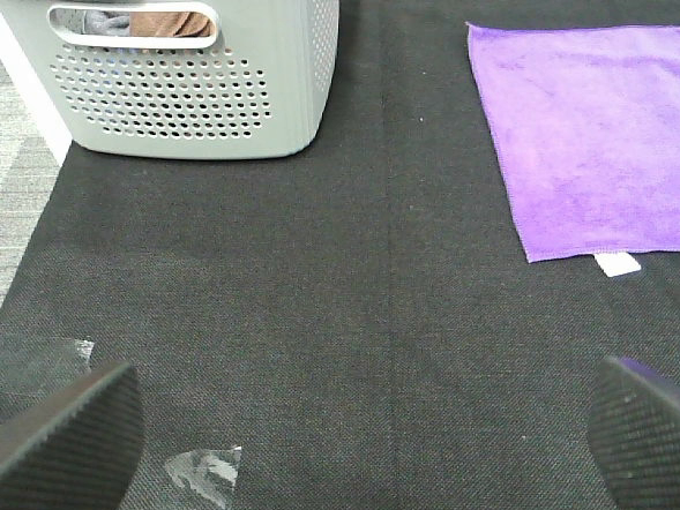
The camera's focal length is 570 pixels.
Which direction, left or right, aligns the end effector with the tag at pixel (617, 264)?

Right.

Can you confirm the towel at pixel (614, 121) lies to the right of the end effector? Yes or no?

Yes.

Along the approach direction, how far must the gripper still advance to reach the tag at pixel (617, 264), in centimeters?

26.6cm.

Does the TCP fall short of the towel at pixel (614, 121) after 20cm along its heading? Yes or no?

Yes.

